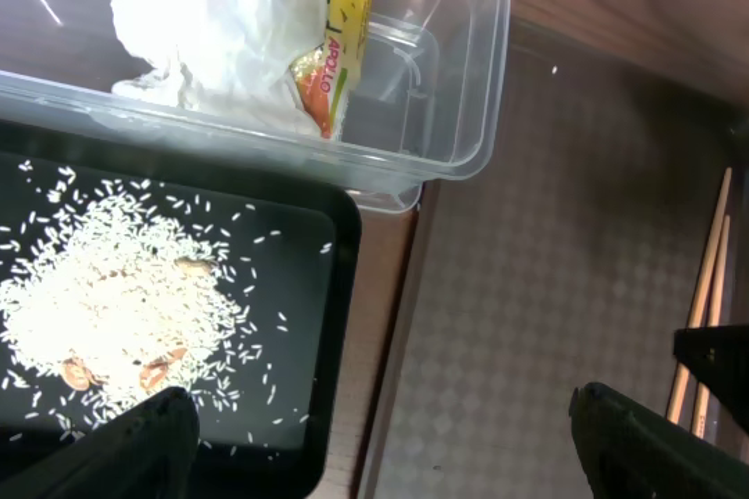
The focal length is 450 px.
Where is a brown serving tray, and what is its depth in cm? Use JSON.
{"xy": [530, 305], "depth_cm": 33.7}
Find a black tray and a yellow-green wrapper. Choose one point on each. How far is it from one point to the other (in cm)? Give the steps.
Black tray: at (308, 345), depth: about 29.7 cm
Yellow-green wrapper: at (329, 69), depth: about 27.9 cm
Gap in the image plane: about 17.5 cm
Depth gap = 29.7 - 27.9 = 1.8 cm
Distance = sqrt(gap in the image plane^2 + depth gap^2) = sqrt(17.5^2 + 1.8^2) = 17.6 cm
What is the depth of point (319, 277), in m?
0.30
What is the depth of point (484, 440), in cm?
31.9
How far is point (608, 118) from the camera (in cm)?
36.8
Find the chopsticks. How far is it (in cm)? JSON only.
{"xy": [699, 307], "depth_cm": 37.1}
